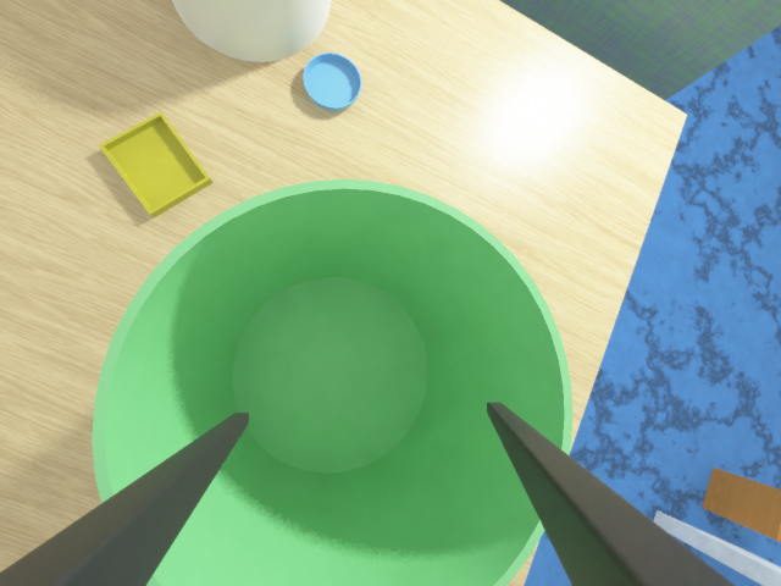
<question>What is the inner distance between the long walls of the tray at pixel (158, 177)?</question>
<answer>2.1 inches.</answer>
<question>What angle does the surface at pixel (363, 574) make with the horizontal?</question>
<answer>87 deg.</answer>
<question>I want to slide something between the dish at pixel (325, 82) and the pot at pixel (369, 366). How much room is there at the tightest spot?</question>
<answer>6.1 inches.</answer>
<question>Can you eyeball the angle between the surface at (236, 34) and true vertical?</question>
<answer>3 deg.</answer>
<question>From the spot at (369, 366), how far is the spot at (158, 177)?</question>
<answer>10.0 inches.</answer>
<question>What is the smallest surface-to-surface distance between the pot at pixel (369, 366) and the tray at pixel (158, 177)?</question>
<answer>4.3 inches.</answer>
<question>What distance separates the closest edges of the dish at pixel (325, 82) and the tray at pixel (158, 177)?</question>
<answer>4.8 inches.</answer>
